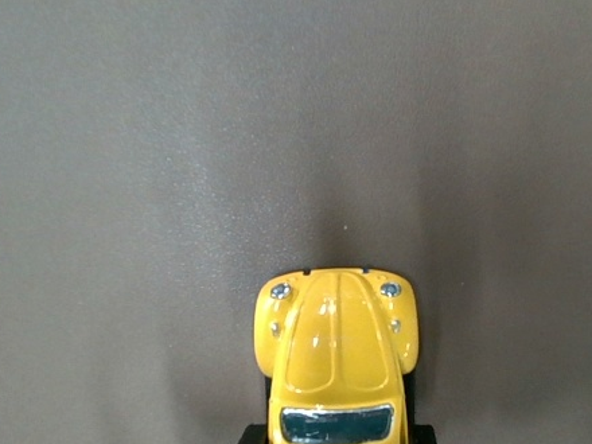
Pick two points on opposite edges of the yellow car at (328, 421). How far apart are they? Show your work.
Physical span ≈ 3.6 cm
Endpoints: (268, 421), (407, 421)
Span in pixels = 407 − 268 = 139 px
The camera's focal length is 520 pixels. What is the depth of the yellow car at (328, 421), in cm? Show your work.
Distance = focal length × physical span / span in pixels = 520 × 3.6 / 139 = 13.5 cm
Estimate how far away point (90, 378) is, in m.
0.16
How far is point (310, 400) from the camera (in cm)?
13.4
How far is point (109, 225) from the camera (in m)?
0.15
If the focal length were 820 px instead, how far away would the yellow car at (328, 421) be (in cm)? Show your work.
Distance = focal length × physical span / span in pixels = 820 × 3.6 / 139 = 21.2 cm
